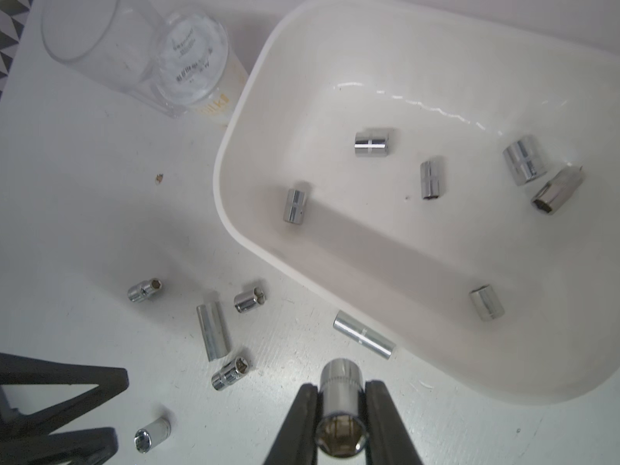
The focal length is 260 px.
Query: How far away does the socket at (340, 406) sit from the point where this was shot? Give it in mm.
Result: ~77mm.
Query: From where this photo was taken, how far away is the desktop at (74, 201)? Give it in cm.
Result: ~31.7cm.
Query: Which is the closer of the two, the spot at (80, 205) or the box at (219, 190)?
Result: The box at (219, 190).
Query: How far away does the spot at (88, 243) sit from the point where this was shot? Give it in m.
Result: ~0.302m.
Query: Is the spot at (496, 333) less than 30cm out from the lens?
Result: Yep.
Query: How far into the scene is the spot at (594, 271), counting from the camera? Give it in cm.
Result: ~16.3cm.
